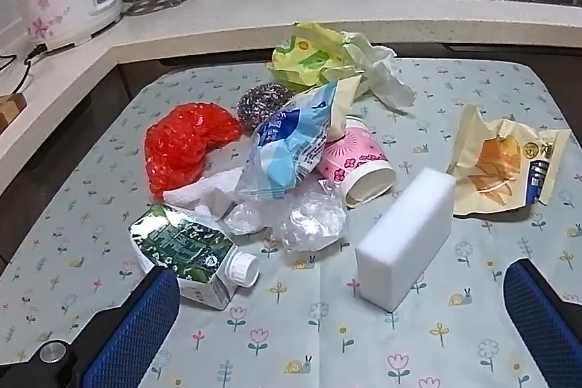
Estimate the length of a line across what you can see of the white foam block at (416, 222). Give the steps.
Real span ≈ 12.0 cm
Edge pixels: (360, 297), (452, 176)
Span in pixels = √((452 − 360)² + (297 − 176)²) = 152 px
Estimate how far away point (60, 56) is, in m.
0.673
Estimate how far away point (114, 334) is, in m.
0.074
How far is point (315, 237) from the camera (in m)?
0.324
